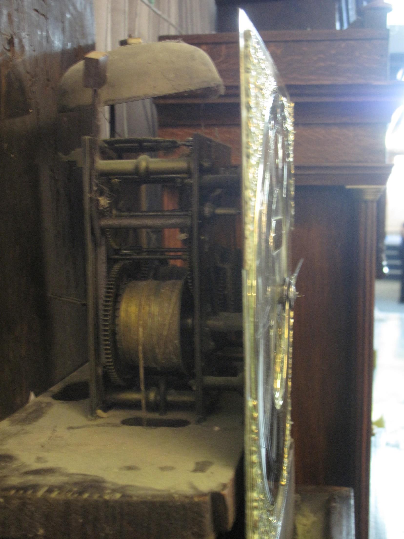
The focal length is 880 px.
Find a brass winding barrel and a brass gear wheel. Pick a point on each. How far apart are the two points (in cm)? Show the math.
Brass winding barrel: pixel (153, 325), depth ≈ 50.8 cm
Brass gear wheel: pixel (109, 326), depth ≈ 51.3 cm
Gap in the image plane ≈ 2.6 cm
Depth gap = 51.3 - 50.8 = 0.5 cm
Total distance = √(gap in the image plane² + depth gap²) = √(2.6² + 0.5²) = 2.6 cm
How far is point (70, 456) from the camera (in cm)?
46.8
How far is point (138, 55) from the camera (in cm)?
53.2
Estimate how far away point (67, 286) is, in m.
0.594
